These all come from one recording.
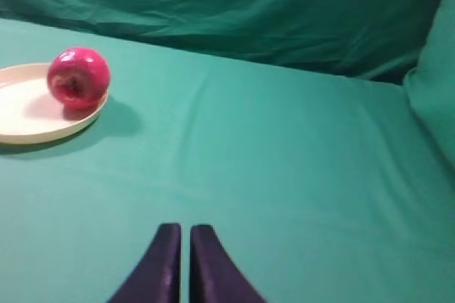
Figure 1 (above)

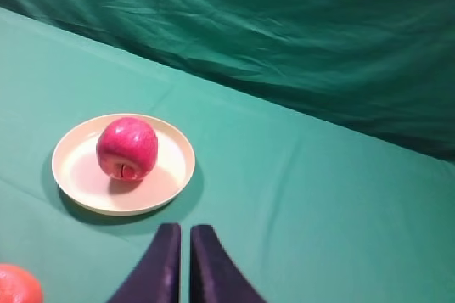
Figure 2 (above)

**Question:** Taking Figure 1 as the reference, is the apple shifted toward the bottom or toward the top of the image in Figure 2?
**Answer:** toward the bottom

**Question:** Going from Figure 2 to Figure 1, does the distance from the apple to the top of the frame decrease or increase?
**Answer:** decrease

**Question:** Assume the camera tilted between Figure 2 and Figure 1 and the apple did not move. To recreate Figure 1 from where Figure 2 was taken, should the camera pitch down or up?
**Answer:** down

